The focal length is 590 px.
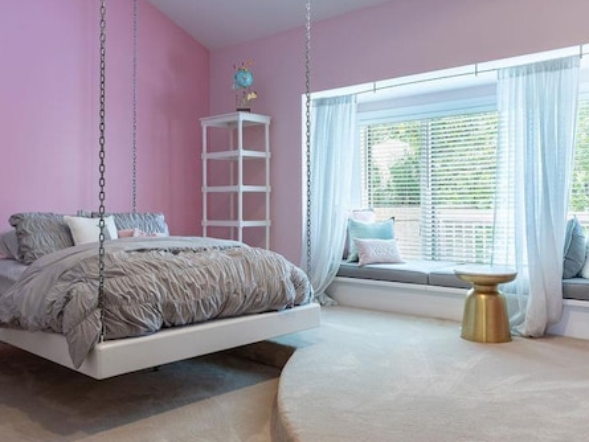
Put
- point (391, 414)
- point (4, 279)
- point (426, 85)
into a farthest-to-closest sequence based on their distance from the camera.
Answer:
point (426, 85)
point (4, 279)
point (391, 414)

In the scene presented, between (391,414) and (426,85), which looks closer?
(391,414)

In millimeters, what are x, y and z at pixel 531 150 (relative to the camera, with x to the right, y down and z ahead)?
(1641, -495, 4176)

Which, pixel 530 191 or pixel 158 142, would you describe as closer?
pixel 530 191

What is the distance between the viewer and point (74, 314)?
105 inches

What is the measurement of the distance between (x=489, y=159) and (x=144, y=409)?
3671mm

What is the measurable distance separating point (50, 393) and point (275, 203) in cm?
301

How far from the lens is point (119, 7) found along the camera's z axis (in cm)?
537

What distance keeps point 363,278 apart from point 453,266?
29.4 inches

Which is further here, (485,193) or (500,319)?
(485,193)

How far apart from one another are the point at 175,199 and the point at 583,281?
368 centimetres

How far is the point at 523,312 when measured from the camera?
4165mm

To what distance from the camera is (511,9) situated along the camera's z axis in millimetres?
4178

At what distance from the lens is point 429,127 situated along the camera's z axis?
18.4ft

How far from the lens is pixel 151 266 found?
3.01 m

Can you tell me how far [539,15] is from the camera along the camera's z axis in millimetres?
4057

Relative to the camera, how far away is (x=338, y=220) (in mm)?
5318

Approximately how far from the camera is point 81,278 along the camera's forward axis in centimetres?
284

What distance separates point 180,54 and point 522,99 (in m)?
3.37

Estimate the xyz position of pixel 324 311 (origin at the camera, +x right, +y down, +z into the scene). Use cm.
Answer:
(25, 76, 495)

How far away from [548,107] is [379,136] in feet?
6.81

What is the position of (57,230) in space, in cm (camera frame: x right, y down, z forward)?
(-171, 7, 413)

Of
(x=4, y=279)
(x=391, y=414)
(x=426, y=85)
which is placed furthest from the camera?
(x=426, y=85)
